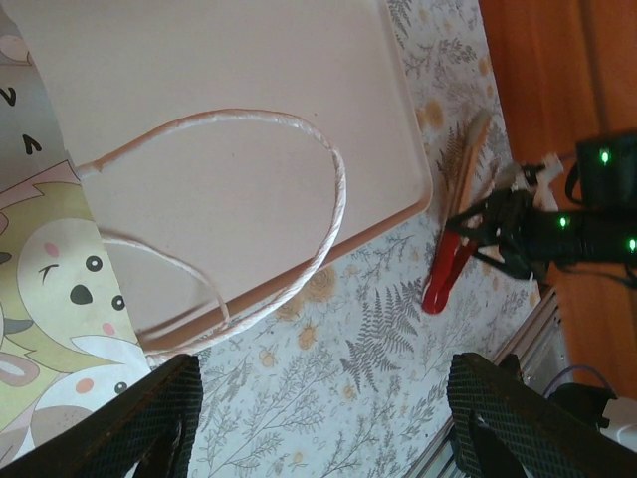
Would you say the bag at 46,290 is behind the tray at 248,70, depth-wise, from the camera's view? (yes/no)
No.
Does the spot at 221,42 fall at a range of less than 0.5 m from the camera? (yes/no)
Yes.
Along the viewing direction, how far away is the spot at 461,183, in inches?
Approx. 20.8 in.
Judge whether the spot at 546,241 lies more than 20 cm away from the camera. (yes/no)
Yes.
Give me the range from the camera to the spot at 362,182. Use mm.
Approx. 412 mm.
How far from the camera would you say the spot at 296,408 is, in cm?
Approx. 34.8 cm.
